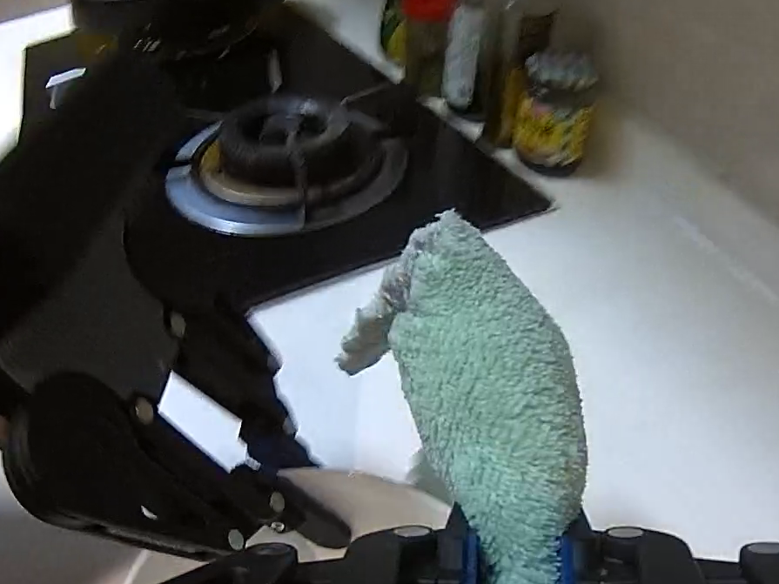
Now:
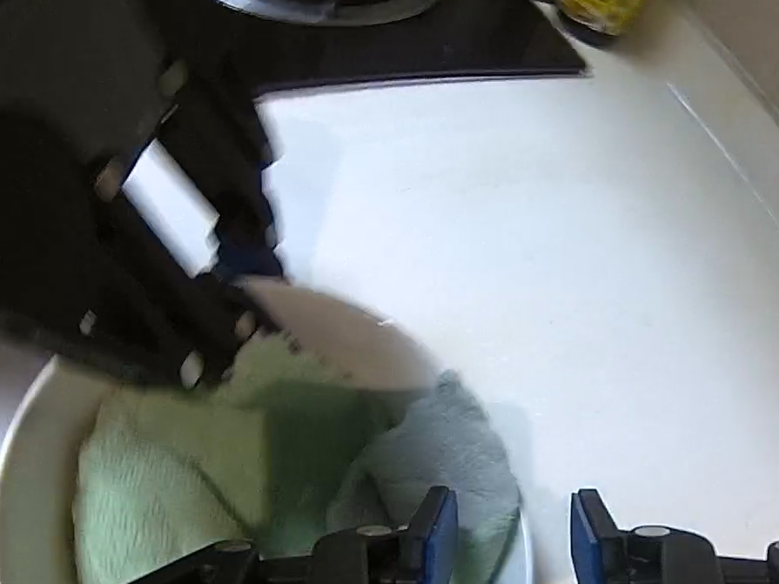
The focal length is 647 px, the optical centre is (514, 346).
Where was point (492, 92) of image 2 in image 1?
hidden
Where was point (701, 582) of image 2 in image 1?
on the gripper
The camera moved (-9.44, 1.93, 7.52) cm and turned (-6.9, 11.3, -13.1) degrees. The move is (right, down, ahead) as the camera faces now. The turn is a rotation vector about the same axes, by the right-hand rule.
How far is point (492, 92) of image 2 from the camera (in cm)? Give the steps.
In image 1: hidden, so can't triangulate
Depth ≈ 31.2 cm
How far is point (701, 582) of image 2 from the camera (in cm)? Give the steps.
In image 1: it moves with the camera, so can't triangulate
Depth ≈ 7.8 cm
